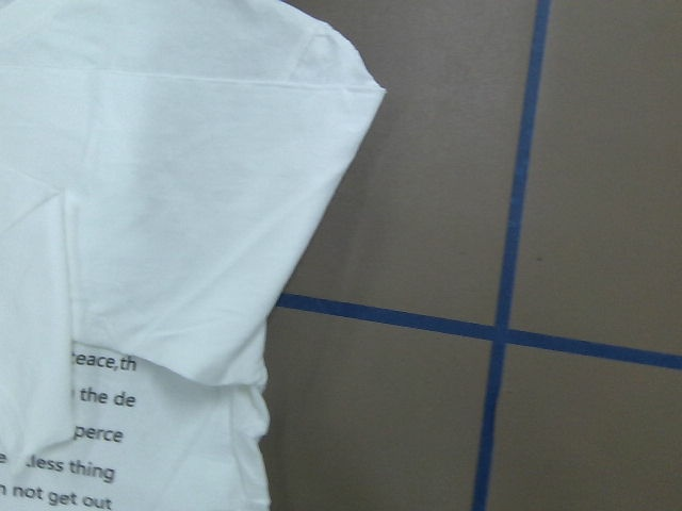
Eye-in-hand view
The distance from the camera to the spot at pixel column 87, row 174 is 33.6 centimetres.
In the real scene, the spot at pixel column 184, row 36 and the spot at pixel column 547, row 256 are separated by 29.9 centimetres, point to point.
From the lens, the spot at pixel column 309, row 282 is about 33.8 centimetres away.
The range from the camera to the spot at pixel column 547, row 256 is 34.7 centimetres.
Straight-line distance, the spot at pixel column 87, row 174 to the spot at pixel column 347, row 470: 26.7 centimetres.
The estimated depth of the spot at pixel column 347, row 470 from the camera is 32.9 centimetres.
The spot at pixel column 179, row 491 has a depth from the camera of 31.8 centimetres.
